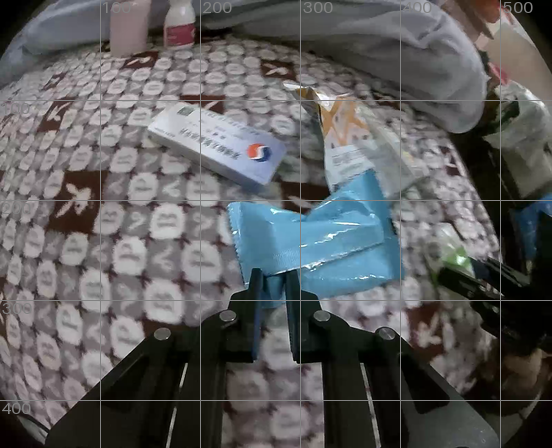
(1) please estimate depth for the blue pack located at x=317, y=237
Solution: 13.4 cm
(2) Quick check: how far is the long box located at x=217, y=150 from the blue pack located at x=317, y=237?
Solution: 9.3 cm
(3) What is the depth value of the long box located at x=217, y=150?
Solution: 14.5 cm
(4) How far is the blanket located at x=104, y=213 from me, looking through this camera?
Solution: 12.0 cm
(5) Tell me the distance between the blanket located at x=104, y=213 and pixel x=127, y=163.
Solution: 4.7 cm
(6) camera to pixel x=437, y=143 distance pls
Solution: 25.6 cm
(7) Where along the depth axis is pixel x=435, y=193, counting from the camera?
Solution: 19.4 cm
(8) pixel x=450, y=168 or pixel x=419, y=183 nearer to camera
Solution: pixel x=419, y=183
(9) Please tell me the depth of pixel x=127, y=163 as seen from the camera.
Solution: 14.0 cm
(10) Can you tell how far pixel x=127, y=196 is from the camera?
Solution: 13.1 cm
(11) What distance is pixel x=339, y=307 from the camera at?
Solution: 13.6 cm
